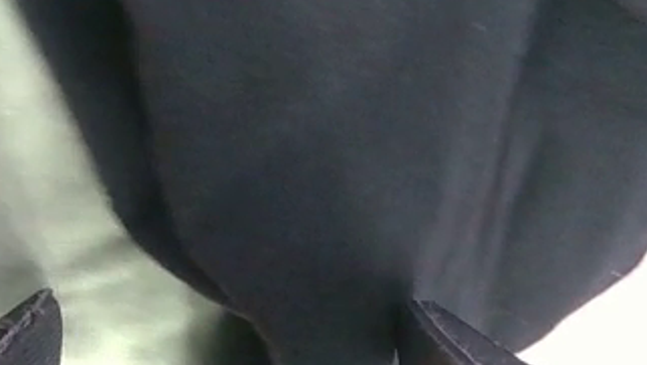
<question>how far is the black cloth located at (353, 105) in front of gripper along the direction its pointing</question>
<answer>1.8 cm</answer>
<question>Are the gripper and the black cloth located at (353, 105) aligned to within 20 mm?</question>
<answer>no</answer>
